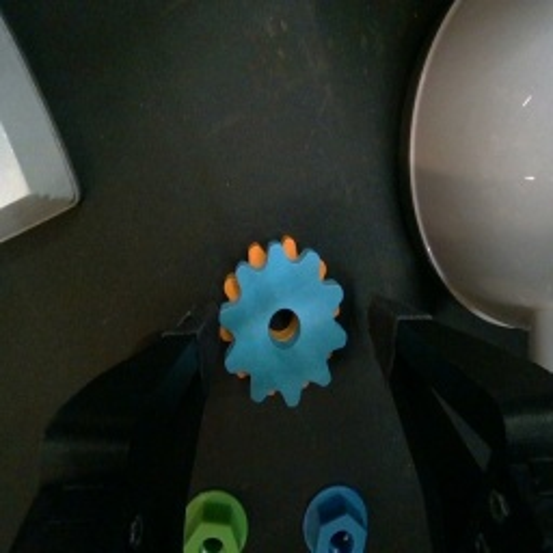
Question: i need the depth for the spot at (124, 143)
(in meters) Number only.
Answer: 0.143

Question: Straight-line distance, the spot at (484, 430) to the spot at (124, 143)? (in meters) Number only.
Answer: 0.148

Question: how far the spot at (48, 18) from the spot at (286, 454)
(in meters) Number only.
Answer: 0.176

